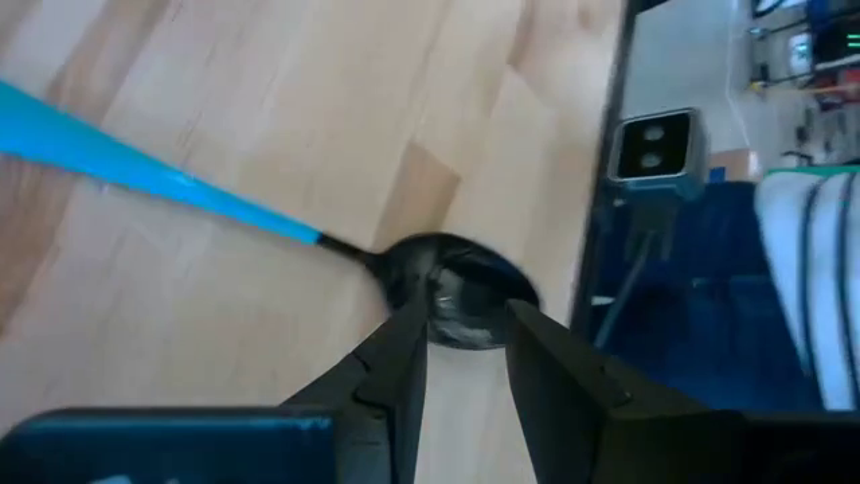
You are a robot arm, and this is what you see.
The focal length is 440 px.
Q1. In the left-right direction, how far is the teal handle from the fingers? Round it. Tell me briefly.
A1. 0.09 meters left to line up with the teal handle.

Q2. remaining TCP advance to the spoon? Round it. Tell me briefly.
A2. 0.05 meters ahead.

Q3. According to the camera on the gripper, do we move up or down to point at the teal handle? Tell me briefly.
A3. Up, in the image.

